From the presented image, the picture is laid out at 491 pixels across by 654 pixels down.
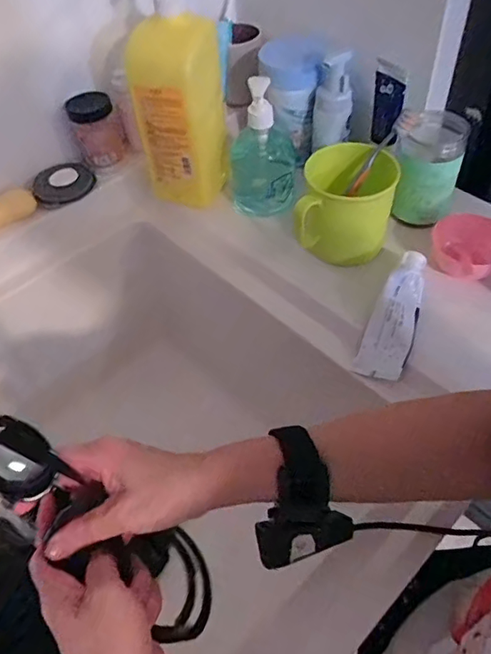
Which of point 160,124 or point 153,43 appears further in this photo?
point 160,124

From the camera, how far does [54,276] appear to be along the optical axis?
2.312ft

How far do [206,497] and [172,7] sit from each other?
1.641 feet

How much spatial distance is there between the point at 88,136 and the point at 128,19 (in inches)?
6.19

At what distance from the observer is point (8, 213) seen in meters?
0.661

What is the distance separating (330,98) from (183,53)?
7.90 inches

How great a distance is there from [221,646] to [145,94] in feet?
2.096

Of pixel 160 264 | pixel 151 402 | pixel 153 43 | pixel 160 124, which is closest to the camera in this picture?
pixel 153 43

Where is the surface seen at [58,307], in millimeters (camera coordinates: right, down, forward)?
(-260, -28, 723)

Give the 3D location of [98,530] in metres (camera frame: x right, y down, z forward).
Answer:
(-0.096, 0.134, 0.347)

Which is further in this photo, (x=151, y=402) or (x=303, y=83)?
(x=151, y=402)

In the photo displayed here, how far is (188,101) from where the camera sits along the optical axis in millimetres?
584

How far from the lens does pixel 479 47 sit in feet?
1.914

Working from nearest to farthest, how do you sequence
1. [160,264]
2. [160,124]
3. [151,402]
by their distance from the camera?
[160,124] < [160,264] < [151,402]

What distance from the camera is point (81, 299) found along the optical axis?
2.388 feet

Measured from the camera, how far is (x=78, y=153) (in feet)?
2.241

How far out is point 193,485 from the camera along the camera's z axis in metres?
0.358

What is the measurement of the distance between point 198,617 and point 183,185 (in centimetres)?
49.1

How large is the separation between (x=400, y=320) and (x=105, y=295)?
0.408 meters

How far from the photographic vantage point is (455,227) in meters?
0.603

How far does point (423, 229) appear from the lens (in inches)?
24.71

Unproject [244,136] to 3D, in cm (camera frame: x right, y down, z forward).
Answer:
(-0.1, -23.2, 62.1)

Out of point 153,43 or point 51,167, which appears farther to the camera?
point 51,167
